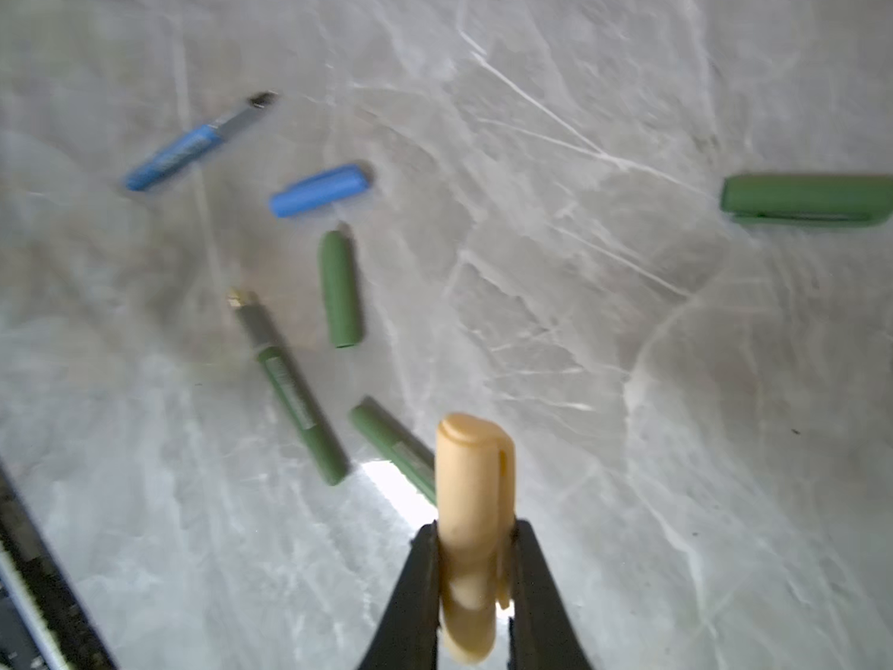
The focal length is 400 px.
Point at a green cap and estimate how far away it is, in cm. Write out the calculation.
Position in the image: (335, 251)
Edges: (332, 231), (347, 346)
Size in the image = sqrt((347 - 332)^2 + (346 - 231)^2) = 116 px
Actual size ≈ 5.8 cm
Distance from the camera = focal length * actual size / size in the image = 400 * 5.8 / 116 = 20.0 cm
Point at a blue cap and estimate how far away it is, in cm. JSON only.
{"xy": [335, 184], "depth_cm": 21.4}
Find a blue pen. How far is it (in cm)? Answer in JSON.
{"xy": [200, 139], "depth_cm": 24.7}
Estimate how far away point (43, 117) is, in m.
0.308
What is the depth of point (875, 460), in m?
0.149
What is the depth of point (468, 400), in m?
0.196
